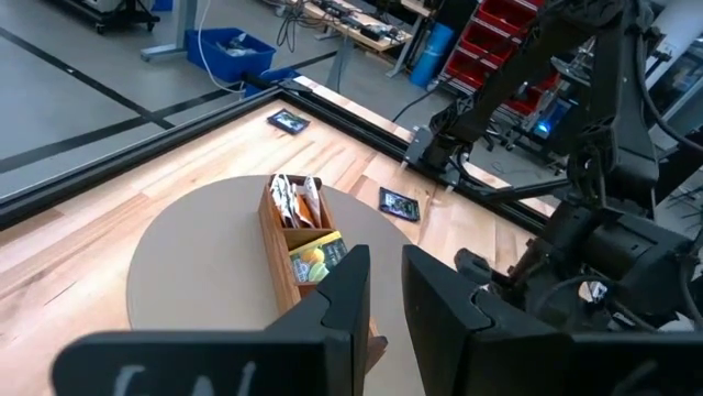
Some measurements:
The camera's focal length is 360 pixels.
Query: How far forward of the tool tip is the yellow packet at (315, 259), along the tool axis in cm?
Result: 26.5
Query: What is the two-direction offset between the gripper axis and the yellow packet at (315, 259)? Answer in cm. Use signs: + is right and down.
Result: -5.5, 14.6
